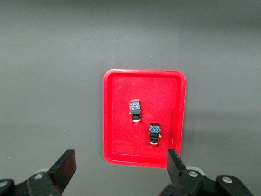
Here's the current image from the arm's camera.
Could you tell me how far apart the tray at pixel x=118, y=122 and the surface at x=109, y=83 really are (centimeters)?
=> 14.2 centimeters
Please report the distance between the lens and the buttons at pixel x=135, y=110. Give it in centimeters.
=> 52.3 centimeters
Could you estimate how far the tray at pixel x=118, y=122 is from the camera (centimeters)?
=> 56.5 centimeters
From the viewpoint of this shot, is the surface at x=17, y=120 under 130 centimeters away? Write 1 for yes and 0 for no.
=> 1
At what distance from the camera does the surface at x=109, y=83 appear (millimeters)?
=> 532 millimeters
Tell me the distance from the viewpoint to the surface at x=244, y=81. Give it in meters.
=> 0.498 meters
